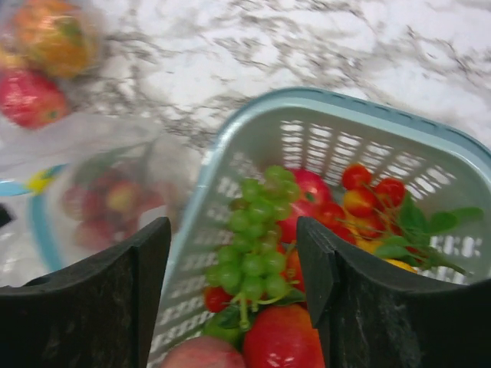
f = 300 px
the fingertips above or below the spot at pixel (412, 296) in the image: above
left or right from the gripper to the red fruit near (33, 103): left
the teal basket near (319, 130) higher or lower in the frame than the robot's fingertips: higher
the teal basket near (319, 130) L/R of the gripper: right
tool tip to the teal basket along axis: 9.6 cm
